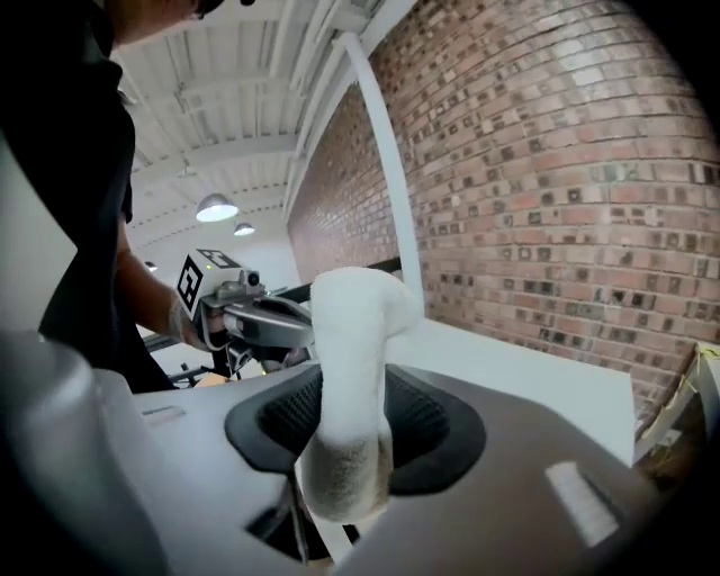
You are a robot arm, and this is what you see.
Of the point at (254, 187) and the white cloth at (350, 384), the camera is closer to the white cloth at (350, 384).
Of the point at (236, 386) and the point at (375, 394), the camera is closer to the point at (236, 386).
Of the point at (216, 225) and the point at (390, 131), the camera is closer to the point at (390, 131).
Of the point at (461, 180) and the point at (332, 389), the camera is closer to the point at (332, 389).
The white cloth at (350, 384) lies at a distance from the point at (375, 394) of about 1.9 cm.
